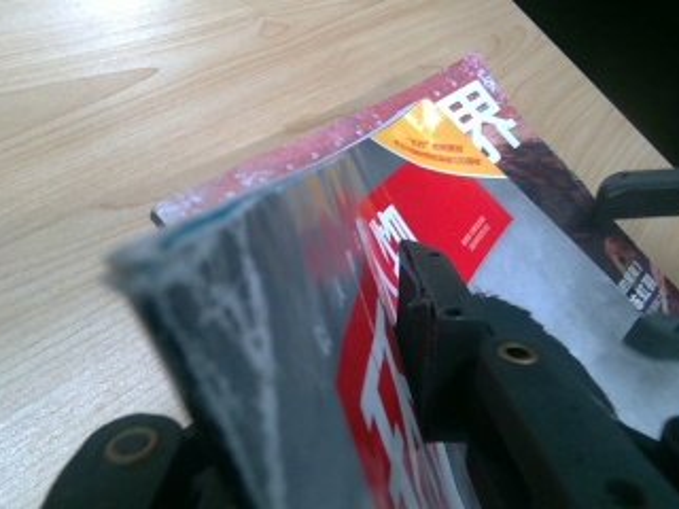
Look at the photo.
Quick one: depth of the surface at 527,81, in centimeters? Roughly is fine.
It's about 33 centimeters away.

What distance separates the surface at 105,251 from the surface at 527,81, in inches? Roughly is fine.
It comes to 12 inches.

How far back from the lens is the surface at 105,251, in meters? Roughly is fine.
Its depth is about 0.16 meters.

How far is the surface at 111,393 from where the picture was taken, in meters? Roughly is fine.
About 0.14 meters from the camera.

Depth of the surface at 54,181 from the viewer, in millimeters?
Close to 162 millimeters.

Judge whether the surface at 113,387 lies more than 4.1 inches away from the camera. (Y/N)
Y

